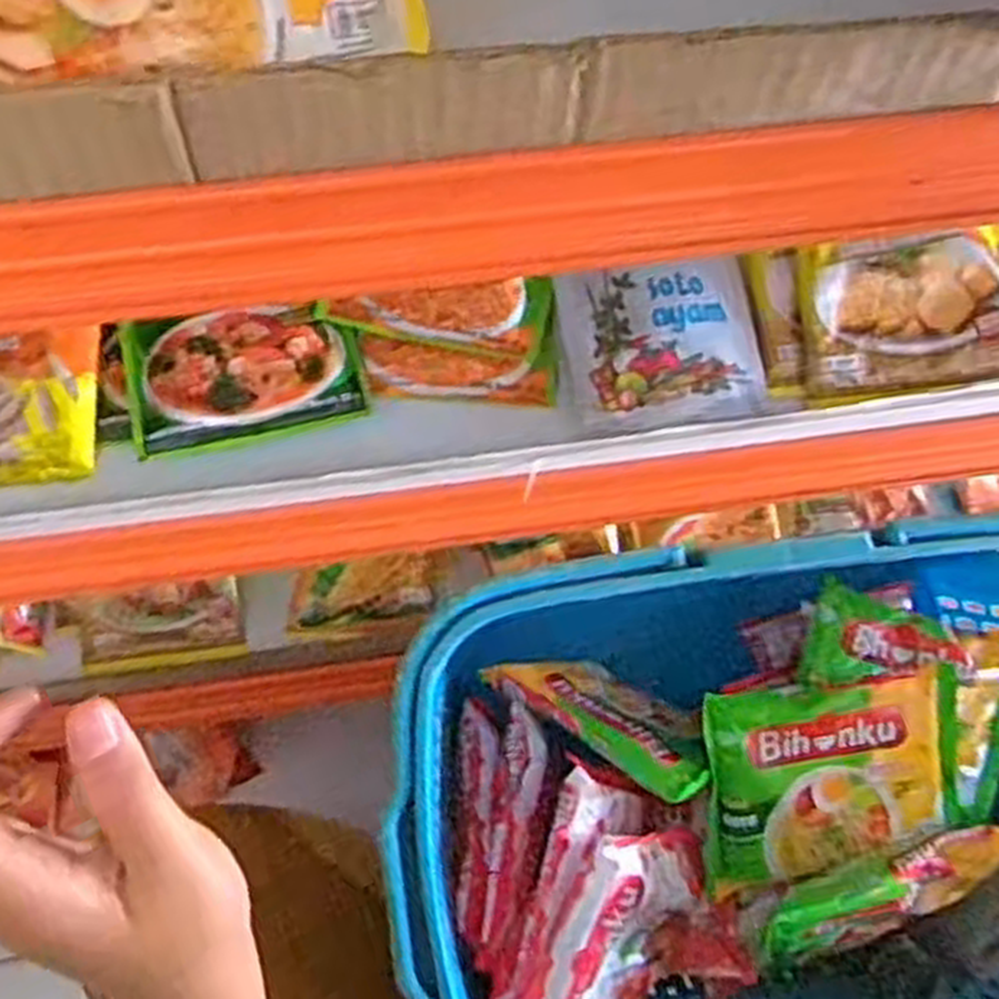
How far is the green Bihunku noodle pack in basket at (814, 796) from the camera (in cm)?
56.8
